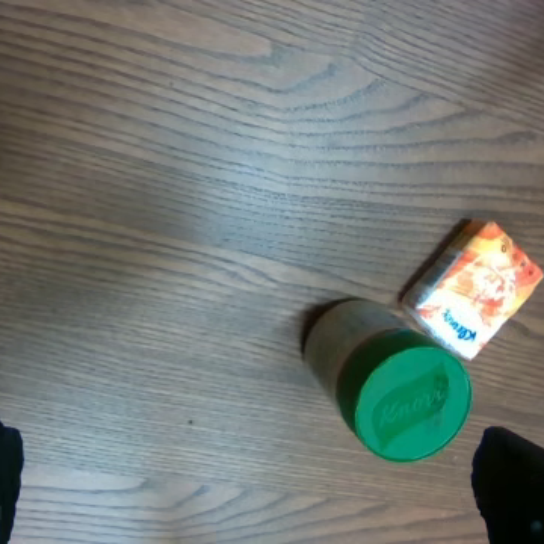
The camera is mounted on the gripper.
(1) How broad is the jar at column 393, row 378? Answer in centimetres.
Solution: 5.9cm
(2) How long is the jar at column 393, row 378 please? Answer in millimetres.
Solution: 99mm
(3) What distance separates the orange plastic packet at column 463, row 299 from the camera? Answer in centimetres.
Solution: 30.7cm
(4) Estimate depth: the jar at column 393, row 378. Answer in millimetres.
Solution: 244mm
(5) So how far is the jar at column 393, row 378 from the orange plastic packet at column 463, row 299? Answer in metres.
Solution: 0.096m
